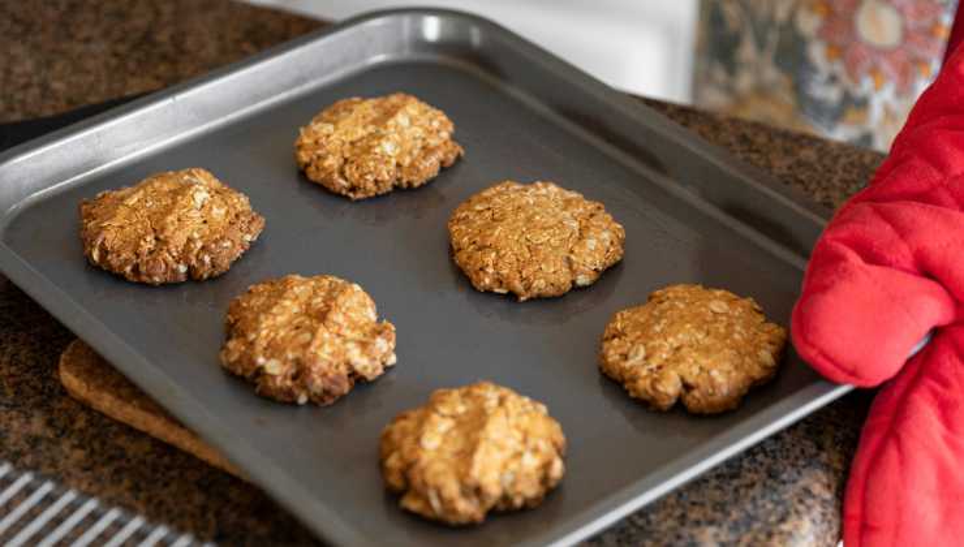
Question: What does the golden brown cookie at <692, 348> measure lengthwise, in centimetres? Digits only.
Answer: 7.3

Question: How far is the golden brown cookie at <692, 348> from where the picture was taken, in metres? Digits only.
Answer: 0.770

